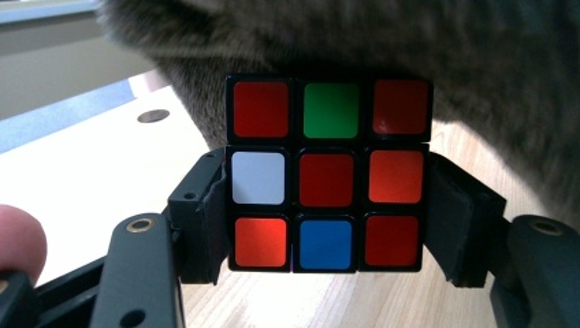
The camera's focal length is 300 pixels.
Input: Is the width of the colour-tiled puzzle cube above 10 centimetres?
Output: no
